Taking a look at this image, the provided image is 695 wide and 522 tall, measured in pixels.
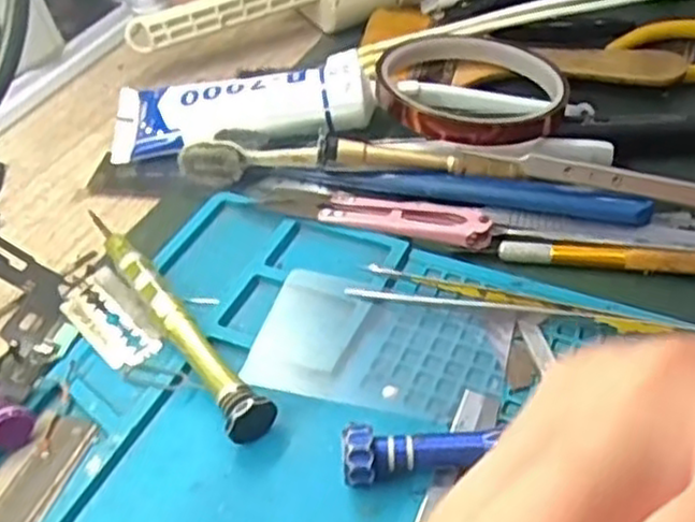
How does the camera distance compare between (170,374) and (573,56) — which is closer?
(170,374)

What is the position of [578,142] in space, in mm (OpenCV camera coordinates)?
(101, -52, 331)

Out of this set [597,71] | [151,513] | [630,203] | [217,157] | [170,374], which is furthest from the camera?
[597,71]

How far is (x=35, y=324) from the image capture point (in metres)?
0.29

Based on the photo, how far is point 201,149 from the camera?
33.6cm

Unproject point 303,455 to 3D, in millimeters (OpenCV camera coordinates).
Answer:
(-13, 61, 247)

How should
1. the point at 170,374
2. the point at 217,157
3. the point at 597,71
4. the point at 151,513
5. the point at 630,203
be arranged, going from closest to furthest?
the point at 151,513 < the point at 170,374 < the point at 630,203 < the point at 217,157 < the point at 597,71

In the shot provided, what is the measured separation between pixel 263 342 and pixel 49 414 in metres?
0.07

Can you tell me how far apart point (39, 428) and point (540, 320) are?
0.17 m

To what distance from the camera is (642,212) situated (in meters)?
0.30

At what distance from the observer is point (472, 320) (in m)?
0.28

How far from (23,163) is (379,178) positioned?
164 mm

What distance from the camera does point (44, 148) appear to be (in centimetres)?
38.3

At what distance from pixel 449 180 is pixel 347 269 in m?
0.06

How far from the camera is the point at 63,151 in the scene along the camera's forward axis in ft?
1.25

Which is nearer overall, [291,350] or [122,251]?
[291,350]

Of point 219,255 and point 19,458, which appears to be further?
point 219,255

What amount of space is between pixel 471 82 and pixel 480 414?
19.3cm

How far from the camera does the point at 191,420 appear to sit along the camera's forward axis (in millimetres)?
261

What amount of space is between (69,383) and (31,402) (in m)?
0.01

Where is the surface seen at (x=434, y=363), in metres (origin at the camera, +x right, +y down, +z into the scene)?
(0.030, 0.036, 0.269)

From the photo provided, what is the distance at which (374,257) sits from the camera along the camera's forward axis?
308 millimetres

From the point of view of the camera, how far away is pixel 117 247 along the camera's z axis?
306 mm
